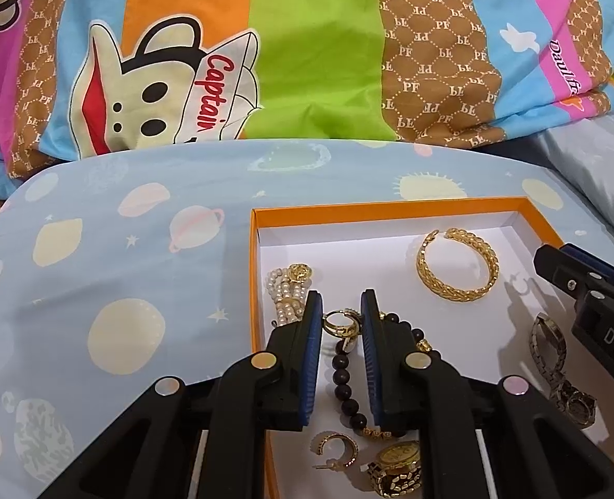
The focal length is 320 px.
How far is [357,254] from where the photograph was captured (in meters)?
0.202

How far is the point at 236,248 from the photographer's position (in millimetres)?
203

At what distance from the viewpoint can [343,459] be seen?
12.2 centimetres

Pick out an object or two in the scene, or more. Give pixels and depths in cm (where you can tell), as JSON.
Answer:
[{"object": "orange-rimmed cardboard box", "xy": [538, 222], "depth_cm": 19.5}, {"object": "pale blue planet-print pillow", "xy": [96, 273], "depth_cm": 18.1}, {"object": "dark round-bead bracelet", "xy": [343, 389]}, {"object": "gold hoop earring", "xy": [340, 325]}, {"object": "chunky gold watch", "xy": [394, 466], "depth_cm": 10.7}, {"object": "striped cartoon-monkey quilt", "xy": [309, 8], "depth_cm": 25.8}]

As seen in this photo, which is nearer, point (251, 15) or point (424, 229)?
point (424, 229)

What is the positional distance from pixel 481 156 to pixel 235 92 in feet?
0.890

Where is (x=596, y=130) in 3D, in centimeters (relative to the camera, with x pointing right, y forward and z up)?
(42.5, 30.3, 16.5)

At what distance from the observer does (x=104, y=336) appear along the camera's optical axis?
154 millimetres

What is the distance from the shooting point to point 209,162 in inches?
10.23

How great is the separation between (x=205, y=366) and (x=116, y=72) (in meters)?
0.280

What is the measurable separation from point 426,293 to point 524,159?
0.283 metres

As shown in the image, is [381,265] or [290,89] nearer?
[381,265]

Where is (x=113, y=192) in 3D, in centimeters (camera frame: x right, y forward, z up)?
(-16.6, 23.4, 4.3)

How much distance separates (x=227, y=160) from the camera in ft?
0.864

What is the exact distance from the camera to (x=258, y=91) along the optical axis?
0.296m

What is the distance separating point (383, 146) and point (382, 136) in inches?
0.53

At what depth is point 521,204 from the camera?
0.682ft

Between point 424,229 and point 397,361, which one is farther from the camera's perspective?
point 424,229
